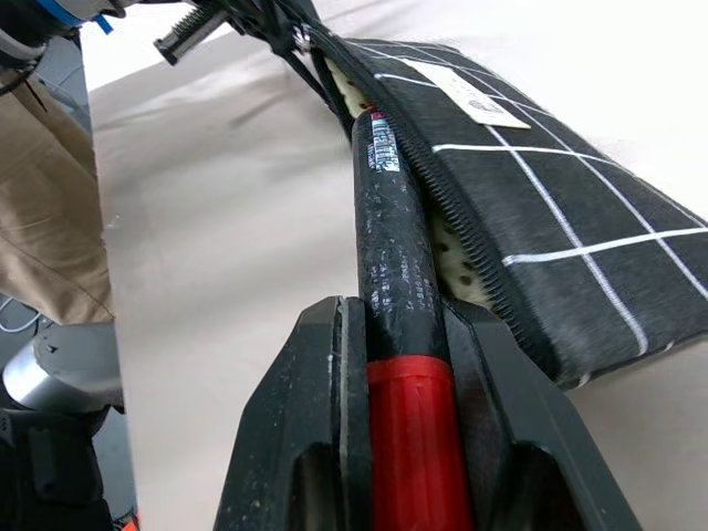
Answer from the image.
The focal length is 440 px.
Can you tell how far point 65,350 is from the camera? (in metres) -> roughly 0.372 metres
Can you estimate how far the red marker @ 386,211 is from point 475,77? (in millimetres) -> roughly 129 millimetres
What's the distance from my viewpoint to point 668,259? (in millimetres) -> roughly 119 millimetres
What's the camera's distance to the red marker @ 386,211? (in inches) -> roughly 4.1 inches
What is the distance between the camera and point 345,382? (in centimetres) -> roughly 6.8 centimetres
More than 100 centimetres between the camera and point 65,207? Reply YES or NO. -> NO
